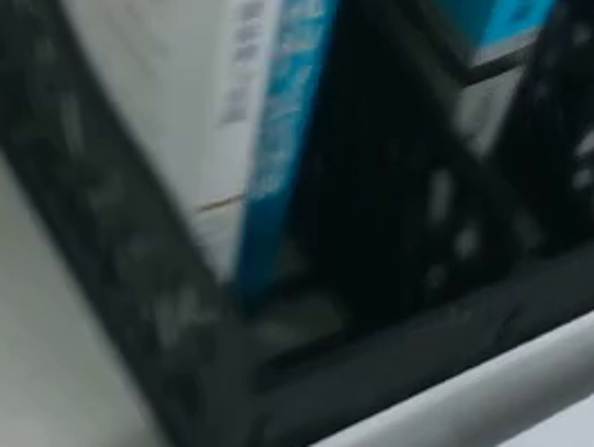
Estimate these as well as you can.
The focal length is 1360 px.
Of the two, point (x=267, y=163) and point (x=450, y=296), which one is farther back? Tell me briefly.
Point (x=450, y=296), by depth.
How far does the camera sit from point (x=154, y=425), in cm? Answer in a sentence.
It's roughly 42.3 centimeters from the lens.
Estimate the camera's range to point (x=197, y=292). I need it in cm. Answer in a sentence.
It's 34.3 centimeters away.
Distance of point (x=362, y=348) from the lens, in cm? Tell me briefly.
34.9 centimeters.
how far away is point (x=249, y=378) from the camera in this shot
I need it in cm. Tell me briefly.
Around 33.9 centimeters.
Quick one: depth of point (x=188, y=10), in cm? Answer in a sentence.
That's 30.3 centimeters.
